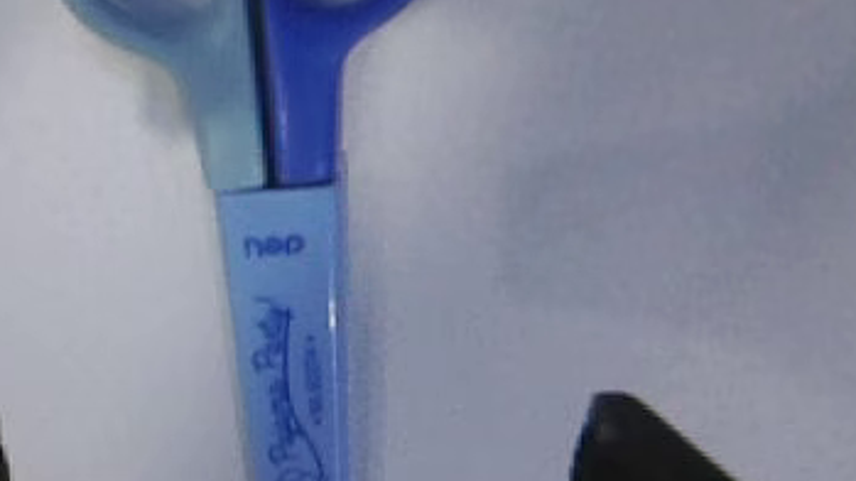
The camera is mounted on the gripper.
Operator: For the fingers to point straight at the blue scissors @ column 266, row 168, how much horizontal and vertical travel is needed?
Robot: 0.1 cm left, 0.4 cm up
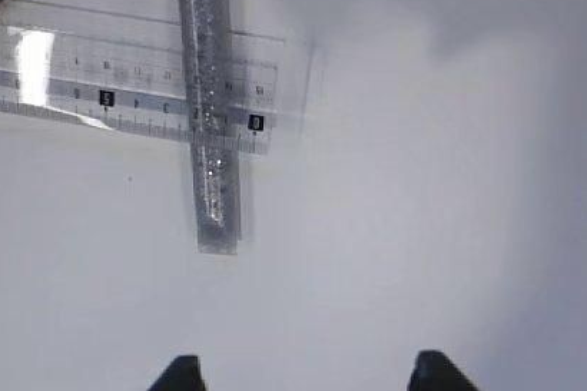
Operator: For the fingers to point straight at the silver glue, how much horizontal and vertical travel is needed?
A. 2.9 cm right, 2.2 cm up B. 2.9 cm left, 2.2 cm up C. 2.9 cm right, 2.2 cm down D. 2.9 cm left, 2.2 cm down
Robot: B
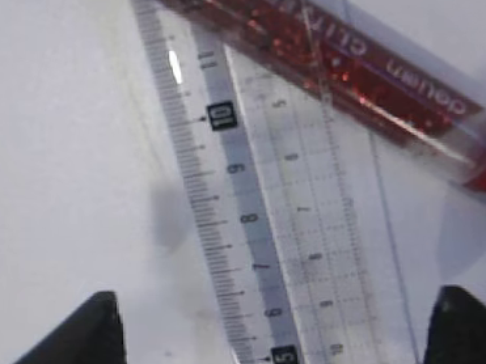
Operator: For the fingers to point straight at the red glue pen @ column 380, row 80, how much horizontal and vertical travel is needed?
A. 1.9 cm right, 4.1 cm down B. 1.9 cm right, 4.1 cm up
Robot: B
